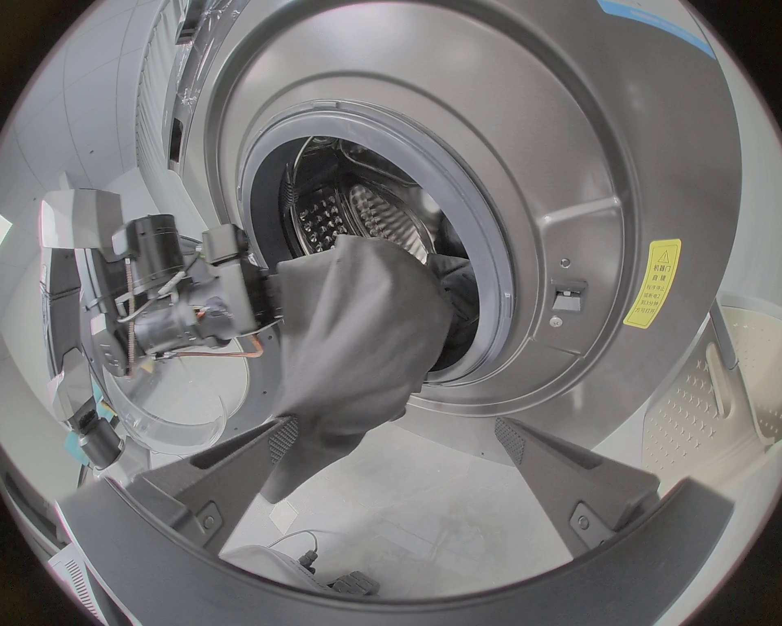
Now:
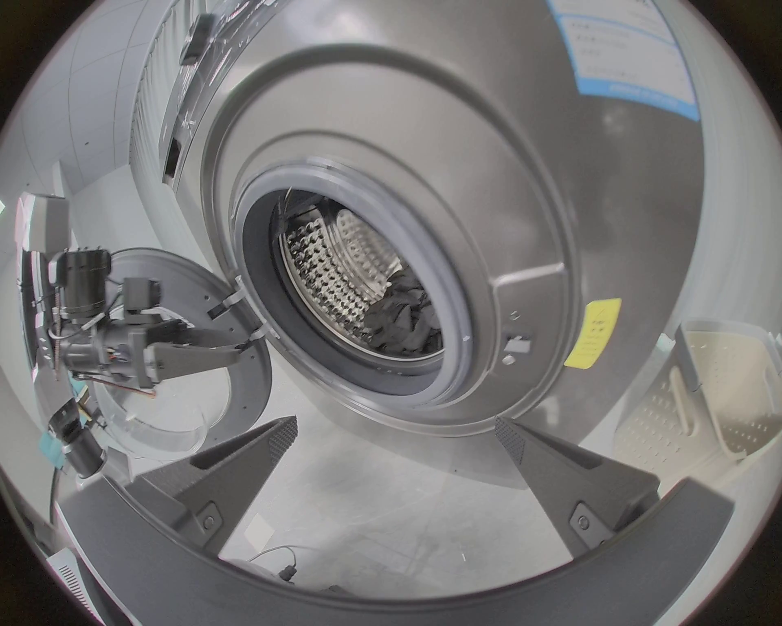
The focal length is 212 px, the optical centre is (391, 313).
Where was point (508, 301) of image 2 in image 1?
[556, 246]
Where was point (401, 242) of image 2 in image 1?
[430, 181]
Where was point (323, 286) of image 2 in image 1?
hidden
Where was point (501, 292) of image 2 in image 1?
[549, 234]
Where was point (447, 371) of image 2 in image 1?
[483, 338]
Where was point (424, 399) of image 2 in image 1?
[453, 374]
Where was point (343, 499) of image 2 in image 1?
[366, 483]
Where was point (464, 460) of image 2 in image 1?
[492, 442]
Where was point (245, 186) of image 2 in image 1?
[250, 148]
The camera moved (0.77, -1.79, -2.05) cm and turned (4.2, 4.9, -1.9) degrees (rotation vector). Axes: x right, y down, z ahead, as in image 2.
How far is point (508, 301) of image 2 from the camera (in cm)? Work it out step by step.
In image 1: (556, 246)
Lens distortion: too large to triangulate
Estimated depth ≈ 12.2 cm
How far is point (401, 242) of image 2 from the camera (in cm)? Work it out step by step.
In image 1: (430, 181)
Lens distortion: too large to triangulate
Estimated depth ≈ 12.7 cm
